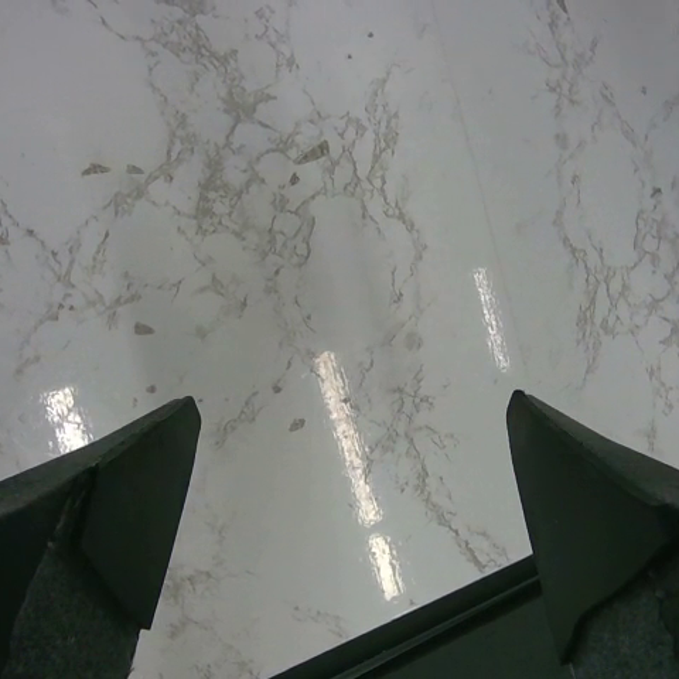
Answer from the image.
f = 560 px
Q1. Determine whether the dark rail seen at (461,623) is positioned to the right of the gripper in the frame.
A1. Yes.

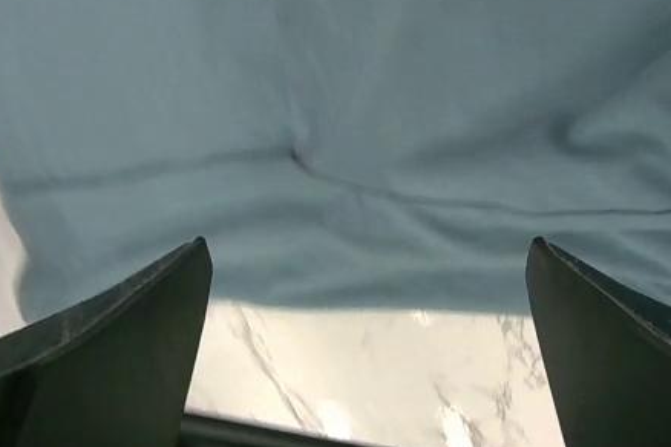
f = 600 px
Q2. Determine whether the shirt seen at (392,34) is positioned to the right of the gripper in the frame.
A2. Yes.

